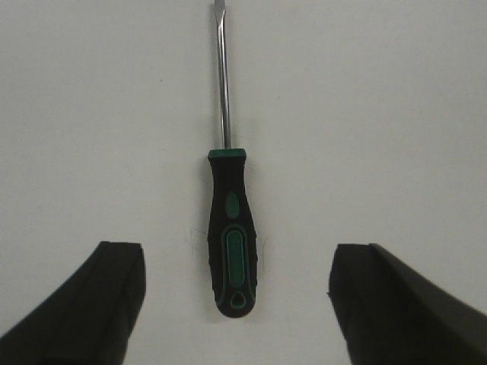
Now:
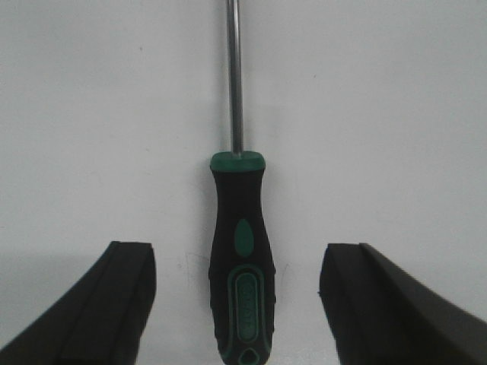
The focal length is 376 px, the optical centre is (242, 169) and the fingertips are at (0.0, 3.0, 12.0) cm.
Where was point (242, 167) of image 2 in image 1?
[230, 154]
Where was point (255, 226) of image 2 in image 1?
[240, 196]
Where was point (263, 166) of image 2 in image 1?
[245, 154]
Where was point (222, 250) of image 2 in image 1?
[216, 214]
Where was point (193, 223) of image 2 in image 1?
[195, 205]
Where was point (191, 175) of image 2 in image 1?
[194, 168]
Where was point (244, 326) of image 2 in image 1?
[235, 272]
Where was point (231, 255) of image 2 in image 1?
[223, 218]
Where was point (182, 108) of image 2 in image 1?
[187, 120]
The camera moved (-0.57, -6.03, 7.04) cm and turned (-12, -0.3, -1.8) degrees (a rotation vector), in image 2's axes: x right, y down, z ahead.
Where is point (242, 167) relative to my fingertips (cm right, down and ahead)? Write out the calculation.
Same point in image 1: (230, 154)
Lens distortion: small
With the camera's turn undone = (230, 154) rotated by (12, 0.3, 1.8) degrees = (233, 73)
Shift in y = 73 - 167 = -94 px
Pixels from centre = 73 - 169 = -96 px
Depth = (focal length * move down - pixels from centre * move ahead) / shift = (376 * (-6.03) - (-96) * 7.04) / (-94) = (-2267.28 - (-675.84)) / (-94) = -1591.44 / (-94) = 16.9 cm
Right of the camera = (x - centre x) * depth / focal length = (242 - 242) * 16.9 / 376 = 0.0 cm
Down from the camera = (y - centre y) * depth / focal length = (167 - 169) * 16.9 / 376 = -0.1 cm
From the fingertips = (right, down, depth) - fingertips = (0.0, -0.1, 16.9) - (0.0, 3.0, 12.0) = (0.0, -3.1, 4.9) cm
Between the fingers? no
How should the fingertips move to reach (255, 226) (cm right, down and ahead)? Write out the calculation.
Same point in image 1: (240, 196)
Lens distortion: small
With the camera's turn undone = (240, 196) rotated by (12, 0.3, 1.8) degrees = (242, 117)
Shift in y = 117 - 226 = -109 px
Pixels from centre = 117 - 169 = -52 px
Depth = (focal length * move down - pixels from centre * move ahead) / shift = (376 * (-6.03) - (-52) * 7.04) / (-109) = (-2267.28 - (-366.08)) / (-109) = -1901.2 / (-109) = 17.4 cm
Right of the camera = (x - centre x) * depth / focal length = (255 - 242) * 17.4 / 376 = 0.6 cm
Down from the camera = (y - centre y) * depth / focal length = (226 - 169) * 17.4 / 376 = 2.6 cm
From the fingertips = (right, down, depth) - fingertips = (0.6, 2.6, 17.4) - (0.0, 3.0, 12.0) = (0.6, -0.4, 5.4) cm
Between the fingers? no
